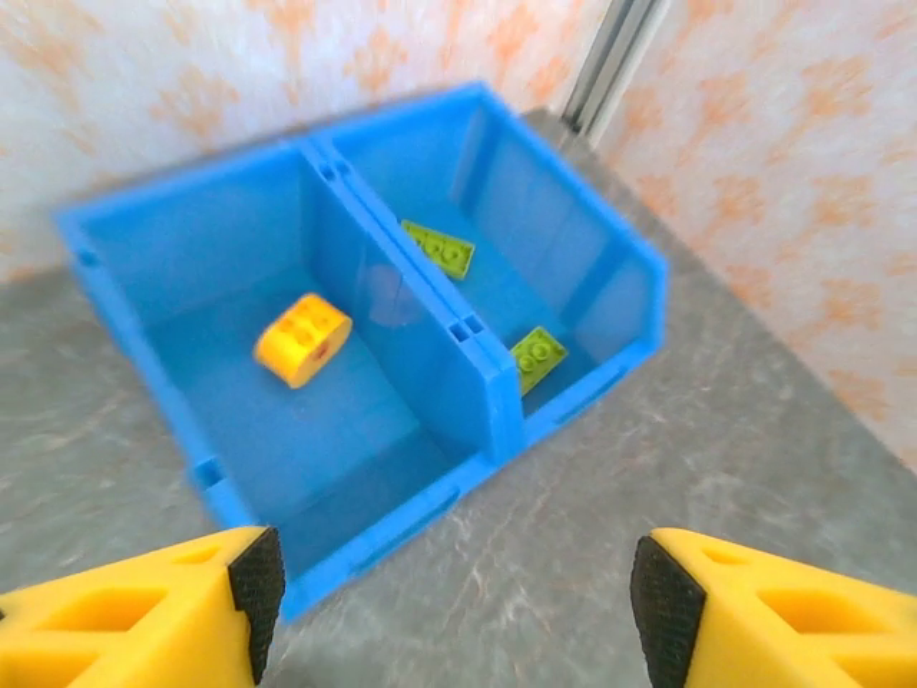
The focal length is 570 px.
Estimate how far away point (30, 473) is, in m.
0.33
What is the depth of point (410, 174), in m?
0.44
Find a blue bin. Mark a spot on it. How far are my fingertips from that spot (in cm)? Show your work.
Where the fingertips would meet: pixel (458, 554), depth: about 9.4 cm
Blue bin: pixel (192, 257), depth: about 36.5 cm
Ahead = object depth - fingertip depth = 36.5 - 9.4 = 27.1 cm
Right of the fingertips: about -17.0 cm
Down from the fingertips: about -9.2 cm
Total distance = sqrt(ahead^2 + right^2 + down^2) = sqrt(27.1^2 + (-17.0)^2 + (-9.2)^2) = 33.3 cm
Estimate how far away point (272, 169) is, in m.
0.35
